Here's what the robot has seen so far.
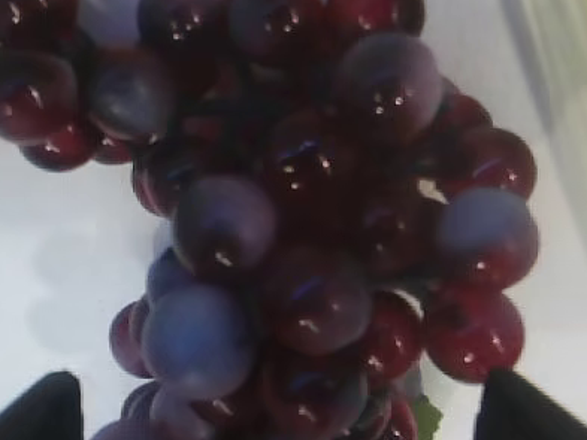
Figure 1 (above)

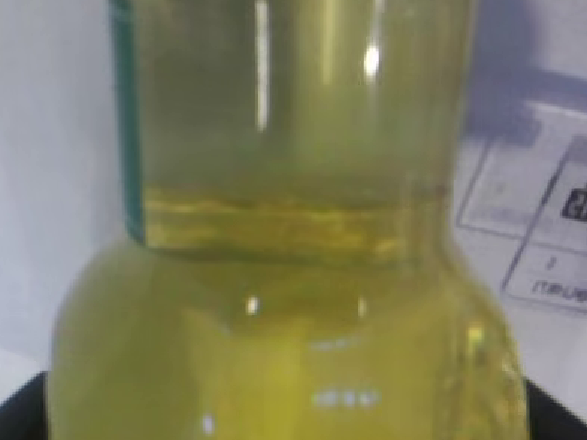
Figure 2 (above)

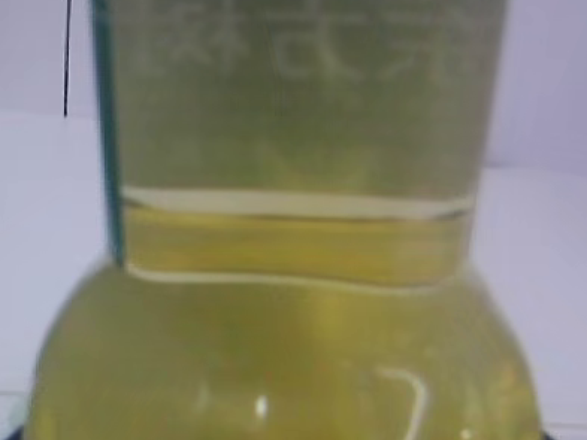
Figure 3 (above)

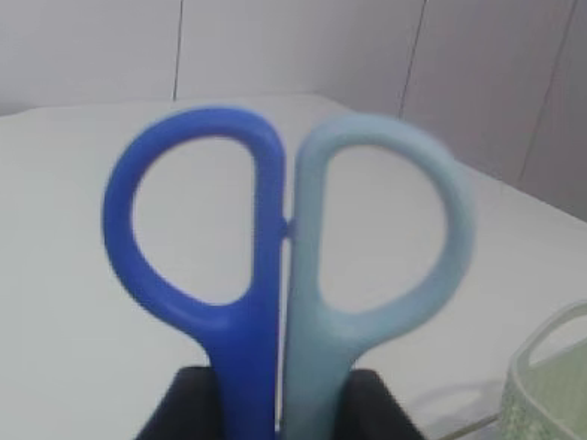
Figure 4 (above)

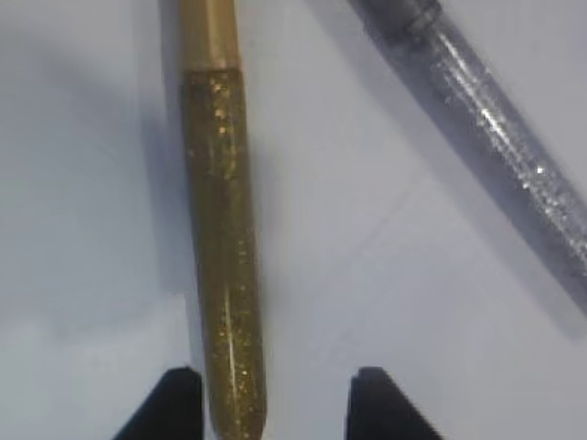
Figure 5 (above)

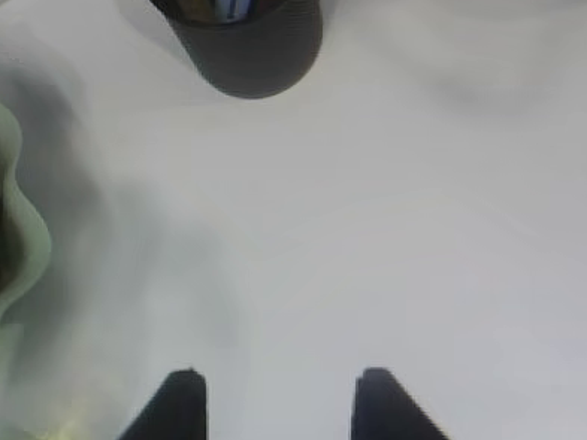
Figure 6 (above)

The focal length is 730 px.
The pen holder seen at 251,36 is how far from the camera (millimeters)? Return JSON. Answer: {"result_mm": 344}
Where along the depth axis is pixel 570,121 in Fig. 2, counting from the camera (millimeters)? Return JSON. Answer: {"result_mm": 130}
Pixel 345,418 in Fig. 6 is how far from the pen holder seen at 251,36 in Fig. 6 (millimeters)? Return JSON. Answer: {"result_mm": 205}
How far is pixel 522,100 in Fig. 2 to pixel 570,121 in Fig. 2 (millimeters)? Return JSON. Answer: {"result_mm": 10}
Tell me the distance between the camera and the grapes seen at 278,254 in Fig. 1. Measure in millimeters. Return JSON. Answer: {"result_mm": 123}
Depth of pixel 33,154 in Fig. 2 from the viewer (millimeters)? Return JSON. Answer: {"result_mm": 122}
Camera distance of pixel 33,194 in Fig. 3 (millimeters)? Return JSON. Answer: {"result_mm": 720}
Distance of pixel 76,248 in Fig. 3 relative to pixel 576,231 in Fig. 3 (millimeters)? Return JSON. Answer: {"result_mm": 559}
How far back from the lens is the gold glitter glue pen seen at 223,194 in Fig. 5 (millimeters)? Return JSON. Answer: {"result_mm": 161}
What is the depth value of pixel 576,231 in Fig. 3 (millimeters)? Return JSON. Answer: {"result_mm": 857}
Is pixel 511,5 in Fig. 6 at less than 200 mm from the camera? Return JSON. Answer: {"result": false}
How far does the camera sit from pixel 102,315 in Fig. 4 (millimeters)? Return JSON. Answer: {"result_mm": 463}
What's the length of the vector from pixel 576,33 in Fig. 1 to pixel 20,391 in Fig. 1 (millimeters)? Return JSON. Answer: {"result_mm": 179}
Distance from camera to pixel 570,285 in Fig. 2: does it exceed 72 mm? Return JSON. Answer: {"result": true}
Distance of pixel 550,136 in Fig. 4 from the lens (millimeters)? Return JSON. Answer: {"result_mm": 1394}
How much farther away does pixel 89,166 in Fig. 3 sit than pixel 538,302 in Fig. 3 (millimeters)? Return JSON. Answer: {"result_mm": 148}
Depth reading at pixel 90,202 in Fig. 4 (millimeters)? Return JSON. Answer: {"result_mm": 607}
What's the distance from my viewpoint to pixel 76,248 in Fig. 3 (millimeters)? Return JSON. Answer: {"result_mm": 629}
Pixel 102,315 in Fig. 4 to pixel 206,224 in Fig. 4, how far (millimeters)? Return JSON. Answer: {"result_mm": 160}
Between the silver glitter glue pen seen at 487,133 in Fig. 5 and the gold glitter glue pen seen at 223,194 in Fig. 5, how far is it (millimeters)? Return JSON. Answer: {"result_mm": 63}
